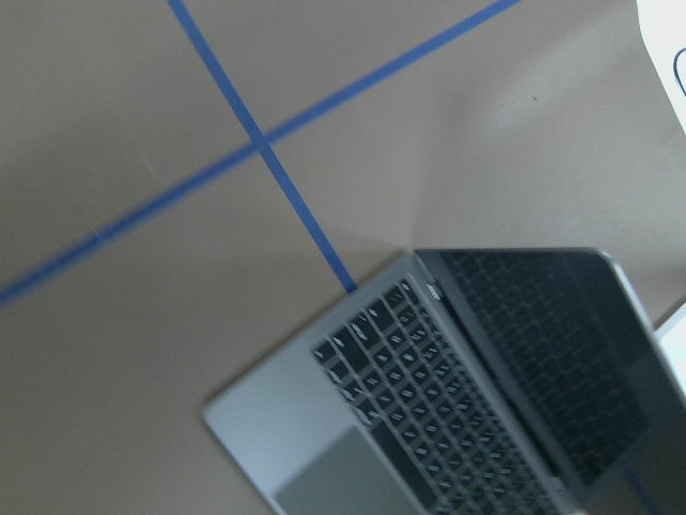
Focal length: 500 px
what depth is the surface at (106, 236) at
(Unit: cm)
Maybe 35.7 cm.
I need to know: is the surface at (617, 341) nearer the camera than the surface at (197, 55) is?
Yes.
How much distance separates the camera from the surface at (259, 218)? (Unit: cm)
The surface at (259, 218) sits about 38.9 cm away.
